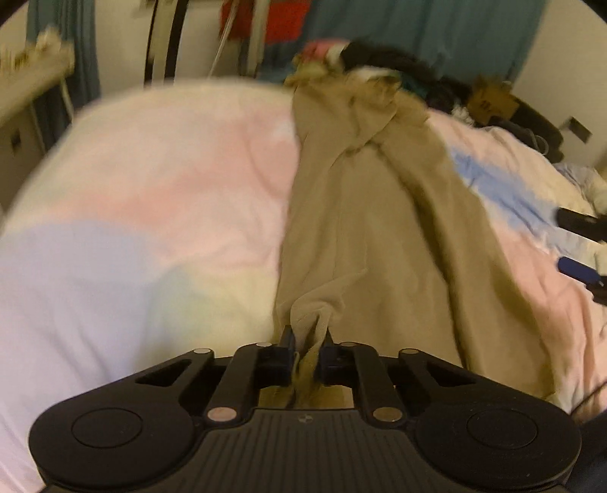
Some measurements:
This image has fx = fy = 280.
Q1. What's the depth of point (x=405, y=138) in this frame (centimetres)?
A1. 40.4 centimetres.

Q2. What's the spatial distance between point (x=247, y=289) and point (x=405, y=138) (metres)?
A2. My estimate is 0.358 metres.

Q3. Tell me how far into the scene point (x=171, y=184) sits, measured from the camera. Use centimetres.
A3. About 27.2 centimetres from the camera.

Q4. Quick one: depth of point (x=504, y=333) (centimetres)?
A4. Approximately 22.9 centimetres.

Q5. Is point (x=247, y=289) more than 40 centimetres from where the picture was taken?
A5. no

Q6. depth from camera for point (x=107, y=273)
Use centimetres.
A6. 19.5 centimetres.

